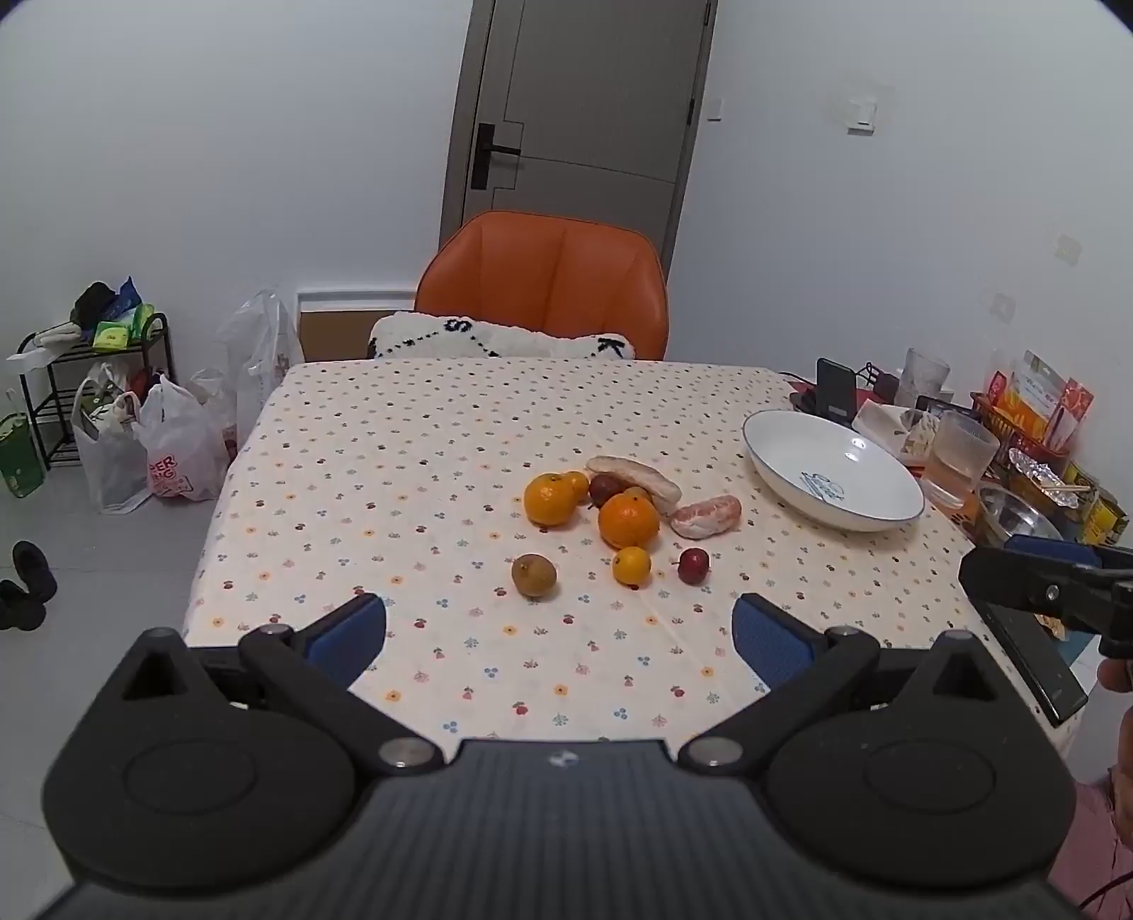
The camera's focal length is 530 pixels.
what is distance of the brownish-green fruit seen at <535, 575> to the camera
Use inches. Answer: 12.3
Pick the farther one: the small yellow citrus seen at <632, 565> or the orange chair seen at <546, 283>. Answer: orange chair
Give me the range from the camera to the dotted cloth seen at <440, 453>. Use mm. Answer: 449
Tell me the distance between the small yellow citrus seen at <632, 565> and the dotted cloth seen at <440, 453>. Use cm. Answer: 20.4
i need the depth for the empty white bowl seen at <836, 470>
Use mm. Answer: 520
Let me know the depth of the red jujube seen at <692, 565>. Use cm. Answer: 34.5
